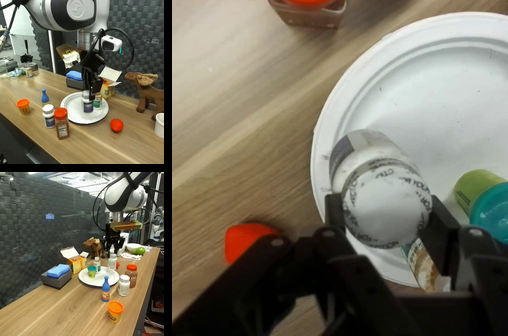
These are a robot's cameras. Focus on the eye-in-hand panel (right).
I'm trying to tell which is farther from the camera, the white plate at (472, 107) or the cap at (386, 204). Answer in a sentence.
It's the white plate.
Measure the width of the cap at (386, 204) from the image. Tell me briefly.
Around 3.9cm, I'd say.
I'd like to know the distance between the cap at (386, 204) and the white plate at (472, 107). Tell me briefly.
Looks like 15.8cm.
